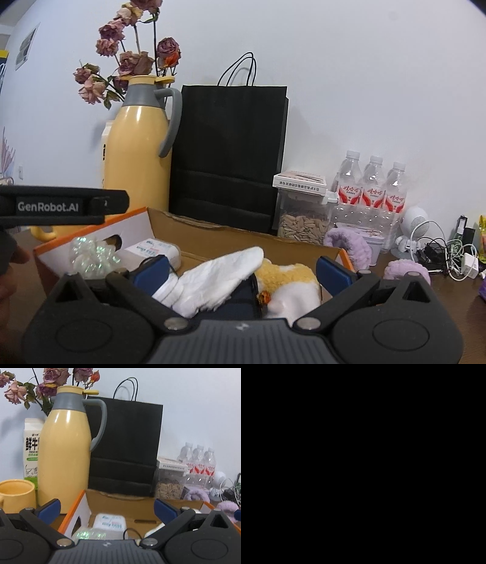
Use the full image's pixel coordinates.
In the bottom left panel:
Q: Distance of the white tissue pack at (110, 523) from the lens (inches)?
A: 10.0 inches
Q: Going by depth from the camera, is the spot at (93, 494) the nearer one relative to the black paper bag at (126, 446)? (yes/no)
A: Yes
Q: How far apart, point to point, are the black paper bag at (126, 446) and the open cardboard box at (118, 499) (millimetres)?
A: 188 millimetres
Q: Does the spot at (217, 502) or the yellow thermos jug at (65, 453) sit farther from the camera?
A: The spot at (217, 502)
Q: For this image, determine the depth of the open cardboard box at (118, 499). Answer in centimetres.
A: 33.4 centimetres
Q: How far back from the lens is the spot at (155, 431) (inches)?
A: 17.4 inches
